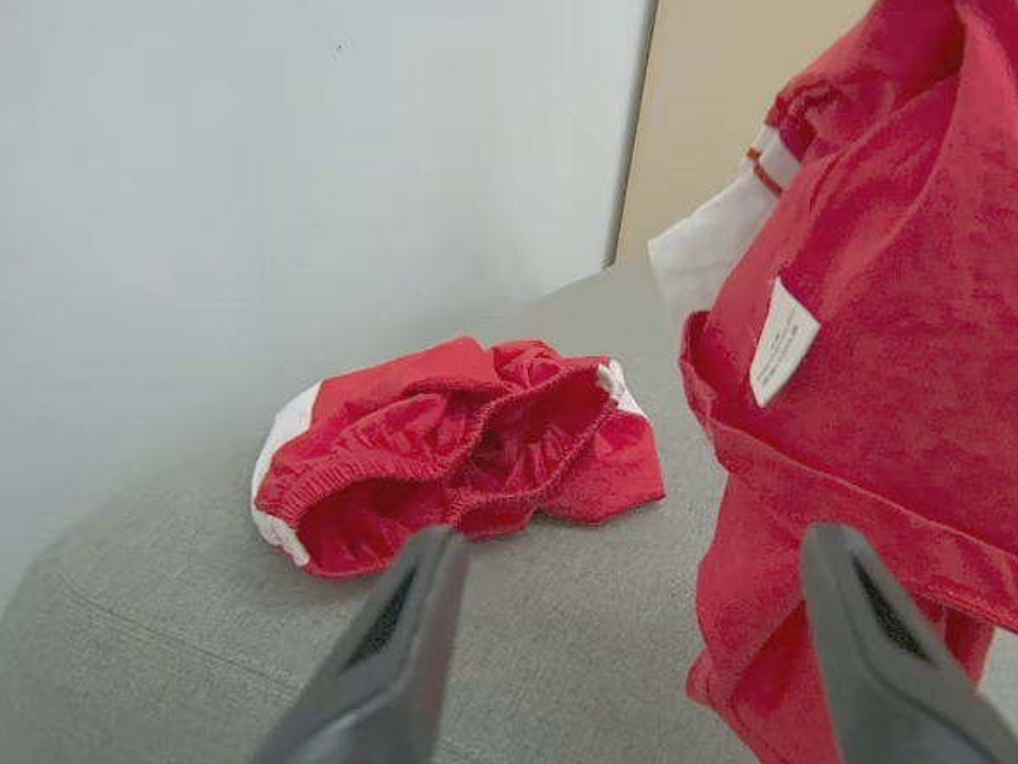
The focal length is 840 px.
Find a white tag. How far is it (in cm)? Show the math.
Position in the image: (781, 341)
Edge pixels: (770, 399), (797, 301)
Apparent size = sqrt((797 - 770)^2 + (399 - 301)^2) = 102 px
Physical size ≈ 2.4 cm
Distance = focal length * physical size / apparent size = 840 * 2.4 / 102 = 19.8 cm
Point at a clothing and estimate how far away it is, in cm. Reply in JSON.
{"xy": [956, 207], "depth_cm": 18.5}
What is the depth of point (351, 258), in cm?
91.6
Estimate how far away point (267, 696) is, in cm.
36.5
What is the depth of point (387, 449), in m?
0.400
